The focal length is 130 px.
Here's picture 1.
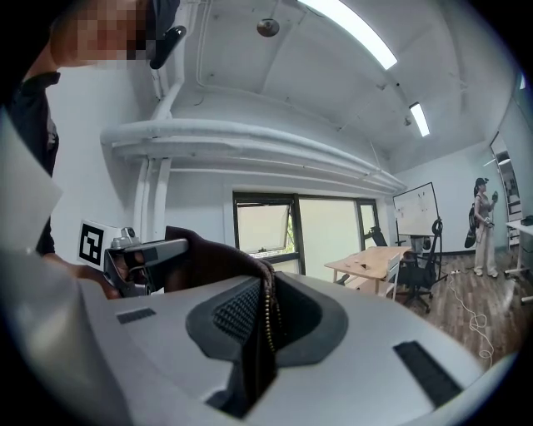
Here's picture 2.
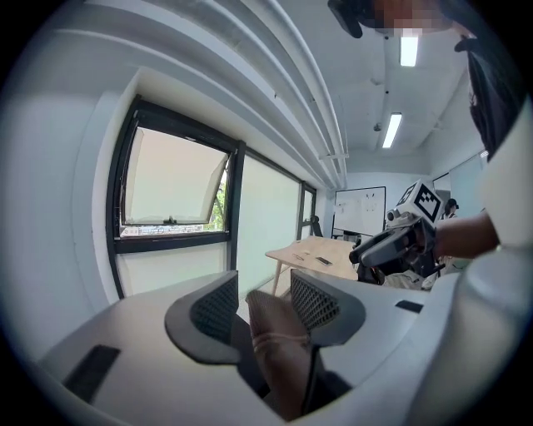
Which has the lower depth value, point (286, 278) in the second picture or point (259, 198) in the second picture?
Point (259, 198) in the second picture, it seems.

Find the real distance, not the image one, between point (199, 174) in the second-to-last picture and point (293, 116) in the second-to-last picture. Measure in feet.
5.4 feet

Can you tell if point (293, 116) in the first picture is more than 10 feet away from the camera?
No

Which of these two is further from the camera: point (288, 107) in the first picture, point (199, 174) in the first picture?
That's point (288, 107) in the first picture.

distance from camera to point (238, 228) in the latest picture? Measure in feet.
Roughly 3.8 feet.

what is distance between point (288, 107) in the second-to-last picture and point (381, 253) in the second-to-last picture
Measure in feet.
Estimated: 8.9 feet.

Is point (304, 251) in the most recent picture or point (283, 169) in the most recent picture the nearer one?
Point (304, 251) in the most recent picture is closer.

